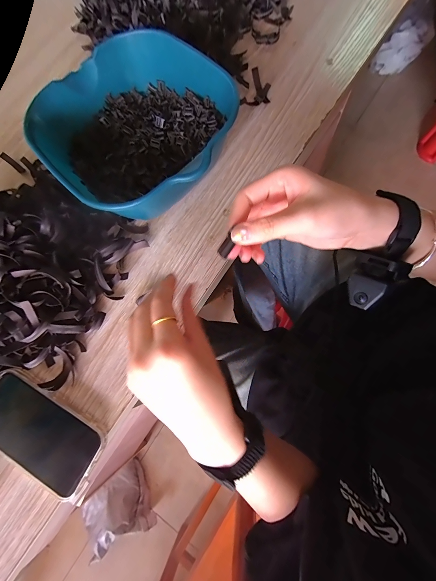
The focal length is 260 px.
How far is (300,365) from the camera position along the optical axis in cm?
37.5

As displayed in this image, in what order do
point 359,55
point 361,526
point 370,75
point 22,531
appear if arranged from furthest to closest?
point 370,75 > point 359,55 > point 22,531 > point 361,526

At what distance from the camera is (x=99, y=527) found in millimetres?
836

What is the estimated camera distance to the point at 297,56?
38.8cm

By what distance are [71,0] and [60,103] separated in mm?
382

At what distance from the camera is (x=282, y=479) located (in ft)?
0.765

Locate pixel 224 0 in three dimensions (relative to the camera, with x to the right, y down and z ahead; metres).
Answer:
(0.011, -0.461, 0.407)

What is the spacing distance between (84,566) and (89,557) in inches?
1.27

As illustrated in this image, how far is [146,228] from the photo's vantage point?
340 mm

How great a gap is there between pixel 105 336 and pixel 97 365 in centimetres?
3.4

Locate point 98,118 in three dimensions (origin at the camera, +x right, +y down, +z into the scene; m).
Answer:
(-0.160, -0.229, 0.343)

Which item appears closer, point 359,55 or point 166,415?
point 166,415

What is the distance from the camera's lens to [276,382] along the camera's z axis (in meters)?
0.400

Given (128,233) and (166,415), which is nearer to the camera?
(166,415)

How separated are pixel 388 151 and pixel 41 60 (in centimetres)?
132.8

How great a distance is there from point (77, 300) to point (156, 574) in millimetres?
1169

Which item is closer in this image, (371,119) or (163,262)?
(163,262)

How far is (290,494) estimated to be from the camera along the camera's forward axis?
23.7 cm

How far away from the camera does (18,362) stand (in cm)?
29.6

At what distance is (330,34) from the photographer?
39.3 centimetres

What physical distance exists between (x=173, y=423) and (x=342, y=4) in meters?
0.644

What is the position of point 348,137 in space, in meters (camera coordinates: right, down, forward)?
(0.620, -0.724, 1.215)

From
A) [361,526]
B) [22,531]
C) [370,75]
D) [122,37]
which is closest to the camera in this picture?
[361,526]
